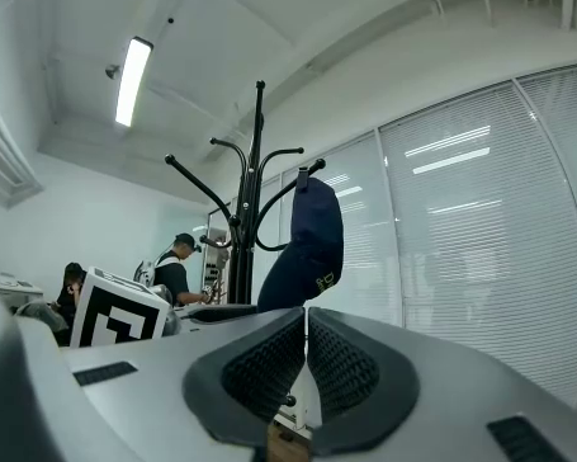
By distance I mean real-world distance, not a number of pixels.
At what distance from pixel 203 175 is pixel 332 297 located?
3217 mm

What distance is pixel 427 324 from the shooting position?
2.829 feet

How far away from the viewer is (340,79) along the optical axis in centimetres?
157.5

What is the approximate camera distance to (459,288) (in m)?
0.78

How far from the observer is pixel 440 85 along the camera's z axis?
0.89 metres

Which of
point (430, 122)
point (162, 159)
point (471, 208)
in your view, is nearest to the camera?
point (471, 208)

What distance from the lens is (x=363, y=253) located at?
1208mm

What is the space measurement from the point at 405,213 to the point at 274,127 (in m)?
1.91

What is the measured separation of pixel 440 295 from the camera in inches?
33.16

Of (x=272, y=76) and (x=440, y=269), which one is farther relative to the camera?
(x=272, y=76)

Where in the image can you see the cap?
[315,234]

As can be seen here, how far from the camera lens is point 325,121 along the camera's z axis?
1.64 meters

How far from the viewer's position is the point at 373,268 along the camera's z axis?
1.15 metres

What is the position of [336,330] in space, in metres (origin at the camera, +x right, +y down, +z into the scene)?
(0.021, 0.046, 0.082)

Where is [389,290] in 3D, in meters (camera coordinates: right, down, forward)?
(0.610, 0.369, 1.050)

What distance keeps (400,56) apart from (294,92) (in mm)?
1337

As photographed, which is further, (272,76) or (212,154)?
(212,154)

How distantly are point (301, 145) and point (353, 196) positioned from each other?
2.852 ft
